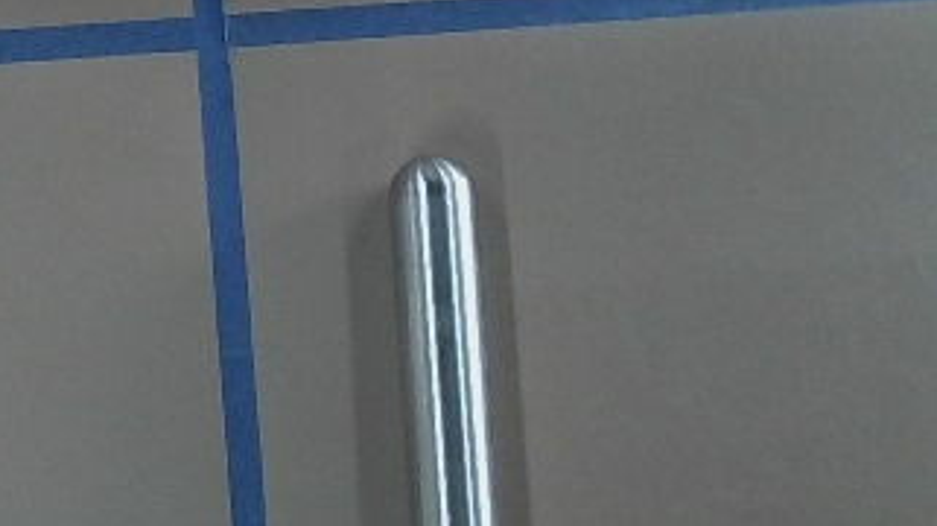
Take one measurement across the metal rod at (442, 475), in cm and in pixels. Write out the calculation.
Real size ≈ 2.0 cm
Endpoints: (415, 477), (488, 472)
Size in the image = sqrt((488 - 415)^2 + (477 - 472)^2) = 73 px
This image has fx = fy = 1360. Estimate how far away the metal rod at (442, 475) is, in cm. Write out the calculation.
Depth = focal length * real size / size in the image = 1360 * 2.0 / 73 = 37.3 cm
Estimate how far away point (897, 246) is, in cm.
40.1
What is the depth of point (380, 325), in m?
0.393
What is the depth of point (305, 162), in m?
0.393
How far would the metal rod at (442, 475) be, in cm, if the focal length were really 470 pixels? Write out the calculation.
Depth = focal length * real size / size in the image = 470 * 2.0 / 73 = 12.9 cm
